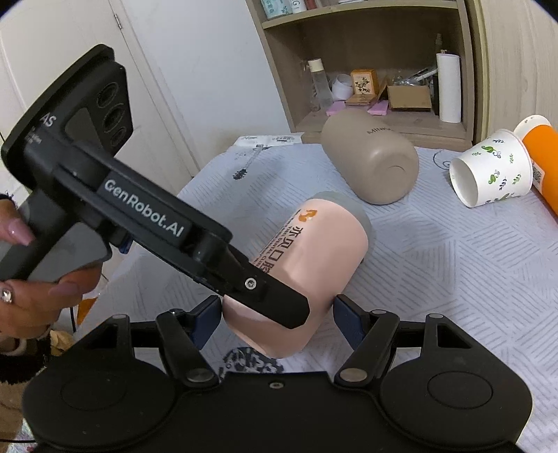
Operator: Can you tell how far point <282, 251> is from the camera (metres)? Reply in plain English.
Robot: From the viewpoint of this photo, point <282, 251> is 0.150 m away.
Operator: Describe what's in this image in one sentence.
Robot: A black gripper held by a person's hand is closing on a pale pink cup-like object on a light tabletop, with a game controller in front and more cups behind, near a wooden shelf.
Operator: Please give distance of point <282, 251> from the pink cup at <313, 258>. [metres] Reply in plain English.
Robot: The straight-line distance between point <282, 251> and the pink cup at <313, 258> is 0.018 m.
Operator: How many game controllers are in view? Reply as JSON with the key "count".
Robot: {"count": 1}
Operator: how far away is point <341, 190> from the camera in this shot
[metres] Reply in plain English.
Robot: The camera is separated from point <341, 190> by 0.281 m.
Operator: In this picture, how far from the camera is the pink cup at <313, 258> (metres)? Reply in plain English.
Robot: Along the camera's viewing axis, the pink cup at <313, 258> is 0.147 m out.
